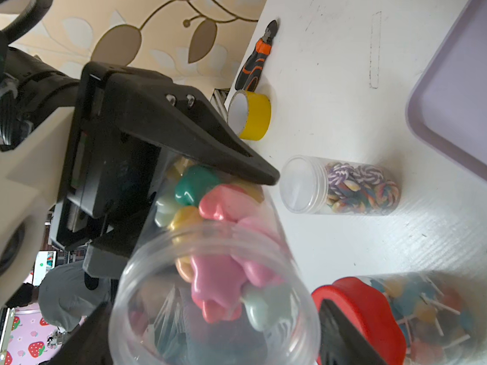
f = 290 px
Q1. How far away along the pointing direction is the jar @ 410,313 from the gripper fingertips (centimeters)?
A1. 8.0 cm

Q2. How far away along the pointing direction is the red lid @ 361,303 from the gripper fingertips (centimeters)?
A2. 7.8 cm

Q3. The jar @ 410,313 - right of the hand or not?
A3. Yes

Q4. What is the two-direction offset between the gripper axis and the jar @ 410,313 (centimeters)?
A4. Right by 14.7 cm / down by 10.5 cm

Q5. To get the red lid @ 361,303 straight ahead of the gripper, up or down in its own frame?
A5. Down

